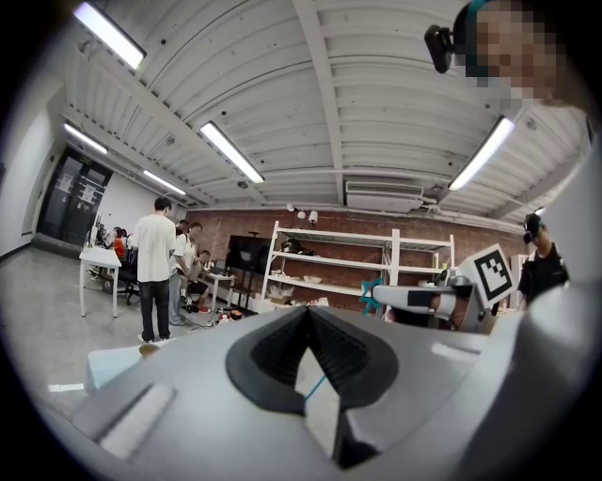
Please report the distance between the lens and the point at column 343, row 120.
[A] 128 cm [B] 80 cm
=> [A] 128 cm
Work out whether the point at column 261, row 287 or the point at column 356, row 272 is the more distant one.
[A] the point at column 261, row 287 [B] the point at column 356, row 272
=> [A] the point at column 261, row 287
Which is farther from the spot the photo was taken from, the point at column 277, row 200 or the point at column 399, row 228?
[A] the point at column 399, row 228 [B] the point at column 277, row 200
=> [B] the point at column 277, row 200
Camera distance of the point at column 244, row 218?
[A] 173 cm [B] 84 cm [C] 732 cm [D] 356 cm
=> [D] 356 cm
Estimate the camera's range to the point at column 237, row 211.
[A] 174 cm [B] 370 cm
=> [B] 370 cm
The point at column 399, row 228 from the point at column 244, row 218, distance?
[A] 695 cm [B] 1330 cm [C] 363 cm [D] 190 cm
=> [C] 363 cm
